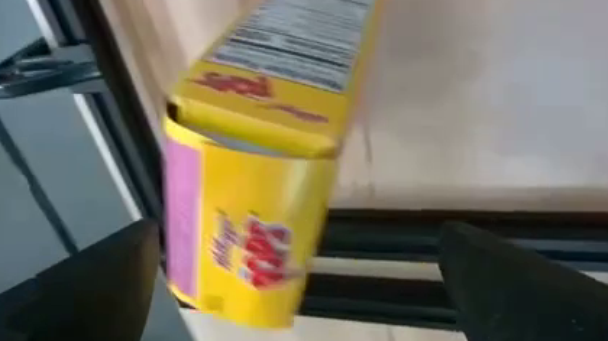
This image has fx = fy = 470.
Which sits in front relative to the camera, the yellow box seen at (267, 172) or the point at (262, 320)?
The yellow box seen at (267, 172).
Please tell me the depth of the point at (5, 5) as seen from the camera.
128.6 centimetres.
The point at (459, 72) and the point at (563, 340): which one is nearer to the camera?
The point at (563, 340).
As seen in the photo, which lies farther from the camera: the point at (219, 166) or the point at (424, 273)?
The point at (424, 273).
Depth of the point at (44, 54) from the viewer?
23.4 centimetres.
